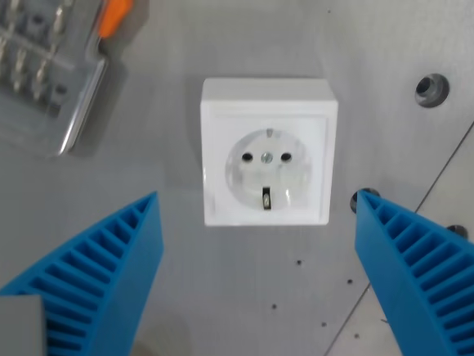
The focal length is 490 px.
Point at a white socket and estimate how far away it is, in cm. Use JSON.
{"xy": [269, 128], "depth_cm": 22.1}
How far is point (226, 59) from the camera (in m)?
0.255
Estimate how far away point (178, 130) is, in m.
0.269
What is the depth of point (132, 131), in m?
0.268
